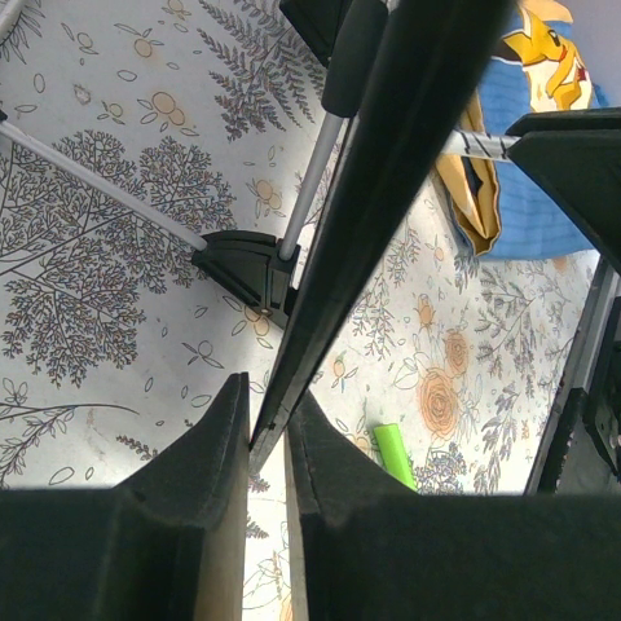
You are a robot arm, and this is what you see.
Say the depth of the green marker.
A: 283 mm
B: 412 mm
A: 283 mm
What side-to-side motion aligns the claw with the green marker?
A: right 58 mm
B: left 58 mm
A: right 58 mm
